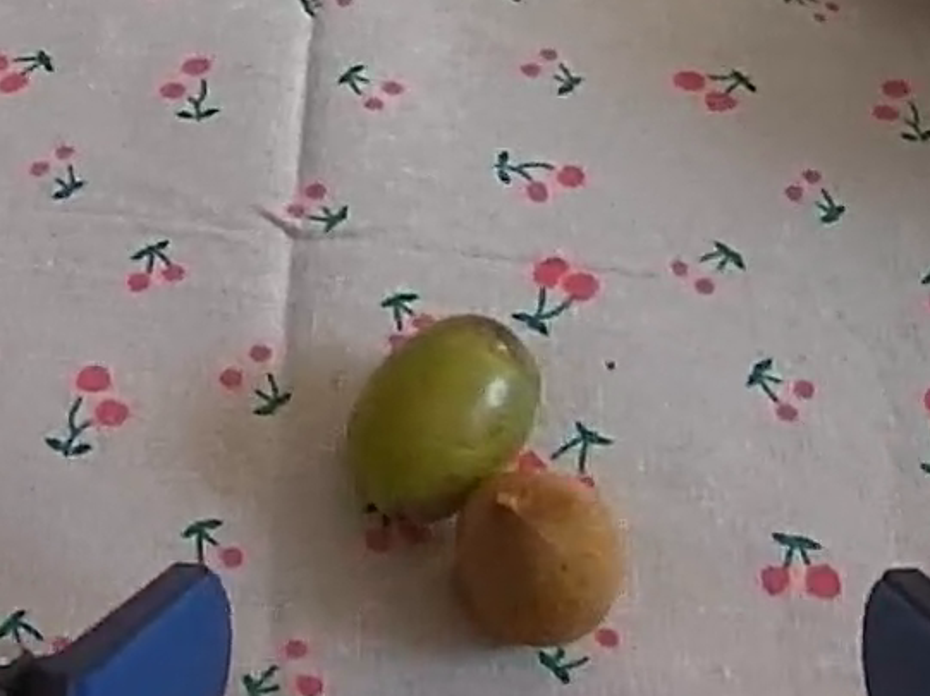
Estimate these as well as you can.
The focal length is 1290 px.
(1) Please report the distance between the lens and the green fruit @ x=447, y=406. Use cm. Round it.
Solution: Around 20 cm.
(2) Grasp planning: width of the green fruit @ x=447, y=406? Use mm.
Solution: Around 25 mm.
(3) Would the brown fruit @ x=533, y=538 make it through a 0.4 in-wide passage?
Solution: No.
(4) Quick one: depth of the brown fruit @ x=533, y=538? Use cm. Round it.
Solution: Around 19 cm.
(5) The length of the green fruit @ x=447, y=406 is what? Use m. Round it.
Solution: Around 0.03 m.
